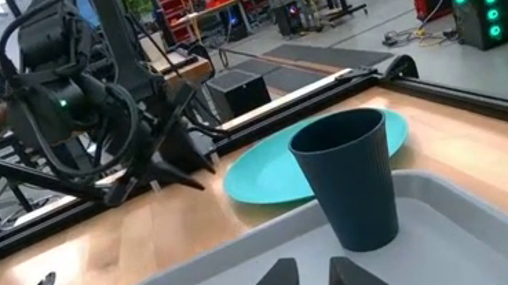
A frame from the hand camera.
<question>So how long's the cup? Use cm.</question>
<answer>12.1 centimetres.</answer>
<question>Determine whether the cup is wider than 3 centimetres.</question>
<answer>Yes.</answer>
<question>What's the range from the camera to the cup? Use cm.</question>
<answer>39.9 centimetres.</answer>
